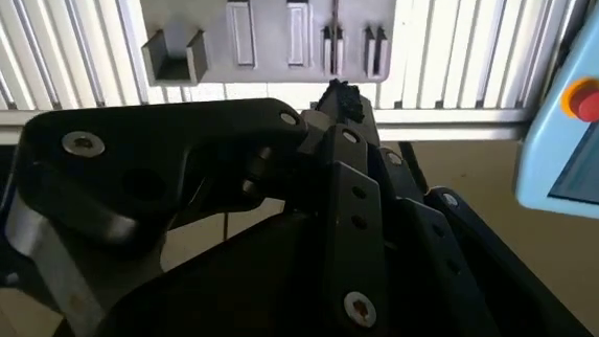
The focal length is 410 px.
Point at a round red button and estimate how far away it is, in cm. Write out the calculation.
Pixel: (591, 103)
Endpoints: (591, 87), (591, 121)
Size in the image = 121 - 87 = 34 px
True size ~ 2.9 cm
Depth = focal length * true size / size in the image = 410 * 2.9 / 34 = 35.0 cm
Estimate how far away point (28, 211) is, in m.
0.066
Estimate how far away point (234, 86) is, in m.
0.377
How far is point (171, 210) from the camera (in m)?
0.069
